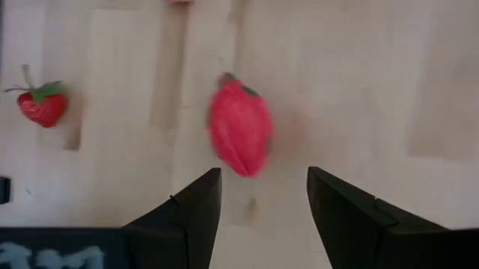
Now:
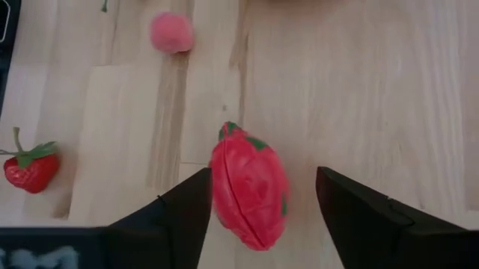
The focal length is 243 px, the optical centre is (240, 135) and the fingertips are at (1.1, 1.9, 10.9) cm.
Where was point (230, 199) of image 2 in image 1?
[227, 139]
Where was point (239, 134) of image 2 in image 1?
[237, 85]
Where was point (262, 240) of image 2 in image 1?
[249, 169]
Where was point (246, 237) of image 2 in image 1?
[236, 166]
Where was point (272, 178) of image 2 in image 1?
[260, 122]
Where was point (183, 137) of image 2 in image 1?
[184, 84]
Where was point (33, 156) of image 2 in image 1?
[43, 93]
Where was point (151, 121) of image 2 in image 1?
[153, 67]
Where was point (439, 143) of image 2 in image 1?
[399, 104]
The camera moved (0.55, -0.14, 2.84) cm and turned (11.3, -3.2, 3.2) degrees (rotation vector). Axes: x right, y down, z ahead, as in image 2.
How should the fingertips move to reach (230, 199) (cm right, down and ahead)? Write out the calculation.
Match in image 1: (227, 139)
Lens distortion: small, but the shift is too small to rely on once the turn is undone
Depth ≈ 12.7 cm
Right of the camera = (x - centre x) * depth / focal length = (230 - 240) * 12.7 / 243 = -0.5 cm
Down from the camera = (y - centre y) * depth / focal length = (199 - 135) * 12.7 / 243 = 3.3 cm
Offset = (right, down, depth) - fingertips = (-0.5, 3.3, 12.7) - (1.1, 1.9, 10.9) = (-1.6, 1.4, 1.8) cm
Between the fingers? no
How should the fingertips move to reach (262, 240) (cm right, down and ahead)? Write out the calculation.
Match in image 1: (249, 169)
Lens distortion: small
Without the rotation = (249, 169) rotated by (-11.3, 3.2, -3.2) degrees = (267, 219)
Shift in y = 219 - 240 = -21 px
Pixels from centre = 219 - 135 = 84 px
Depth = (focal length * move down - pixels from centre * move ahead) / shift = (243 * (-0.14) - 84 * 2.84) / (-21) = (-34.02 - 238.56) / (-21) = -272.58 / (-21) = 13.0 cm
Right of the camera = (x - centre x) * depth / focal length = (262 - 240) * 13.0 / 243 = 1.2 cm
Down from the camera = (y - centre y) * depth / focal length = (240 - 135) * 13.0 / 243 = 5.6 cm
Offset = (right, down, depth) - fingertips = (1.2, 5.6, 13.0) - (1.1, 1.9, 10.9) = (0.1, 3.7, 2.1) cm
Between the fingers? no
